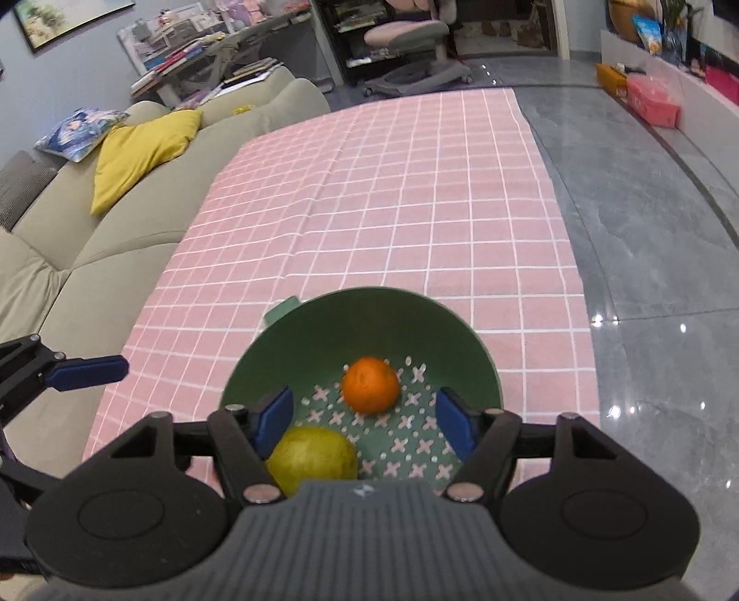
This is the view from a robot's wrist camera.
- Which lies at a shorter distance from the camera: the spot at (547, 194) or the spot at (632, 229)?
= spot at (547, 194)
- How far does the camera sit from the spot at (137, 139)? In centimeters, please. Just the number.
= 96.3
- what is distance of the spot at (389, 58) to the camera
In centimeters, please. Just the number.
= 193.4
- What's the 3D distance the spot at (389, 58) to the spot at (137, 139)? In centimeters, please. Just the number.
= 179.7
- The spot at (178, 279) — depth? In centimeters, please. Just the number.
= 50.6
